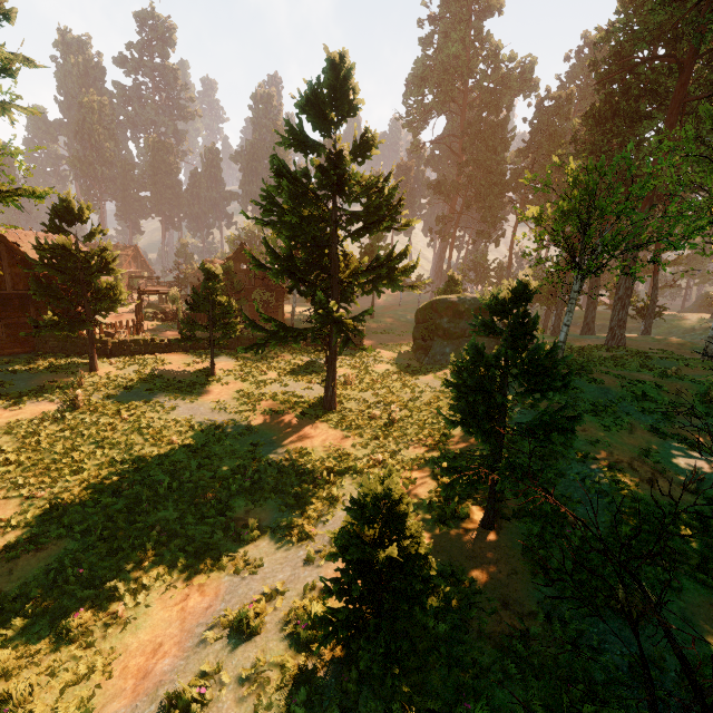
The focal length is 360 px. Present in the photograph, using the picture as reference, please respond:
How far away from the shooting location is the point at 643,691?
5.55 meters

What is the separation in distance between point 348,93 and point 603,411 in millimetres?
16111

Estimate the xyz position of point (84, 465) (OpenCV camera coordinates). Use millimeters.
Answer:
(-9455, 3771, 12375)

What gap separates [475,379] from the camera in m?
7.31

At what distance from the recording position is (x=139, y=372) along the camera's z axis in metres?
19.9

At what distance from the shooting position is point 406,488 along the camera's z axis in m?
11.2

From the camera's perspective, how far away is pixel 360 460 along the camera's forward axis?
43.7 feet

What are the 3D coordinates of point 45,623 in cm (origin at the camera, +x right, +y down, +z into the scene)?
(-661, 567, 757)

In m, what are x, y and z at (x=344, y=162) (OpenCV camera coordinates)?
(-0.41, -6.81, 12.48)

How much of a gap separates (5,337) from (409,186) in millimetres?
67277

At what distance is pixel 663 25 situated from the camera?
27.7 metres

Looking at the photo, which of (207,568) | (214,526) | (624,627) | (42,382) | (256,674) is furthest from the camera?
(42,382)

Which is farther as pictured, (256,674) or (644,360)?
(644,360)

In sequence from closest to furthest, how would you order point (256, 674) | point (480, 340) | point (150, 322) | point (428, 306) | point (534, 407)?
point (256, 674), point (534, 407), point (480, 340), point (428, 306), point (150, 322)

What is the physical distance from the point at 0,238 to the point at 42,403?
445 inches

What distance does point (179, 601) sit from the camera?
8.21 metres

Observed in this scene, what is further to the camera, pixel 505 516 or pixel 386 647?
pixel 505 516

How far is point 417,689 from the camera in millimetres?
5668

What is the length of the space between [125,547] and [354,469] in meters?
6.94

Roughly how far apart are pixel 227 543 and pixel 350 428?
22.6 ft

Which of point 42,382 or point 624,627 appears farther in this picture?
point 42,382

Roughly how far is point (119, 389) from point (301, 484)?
444 inches

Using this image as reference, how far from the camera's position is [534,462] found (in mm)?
11641
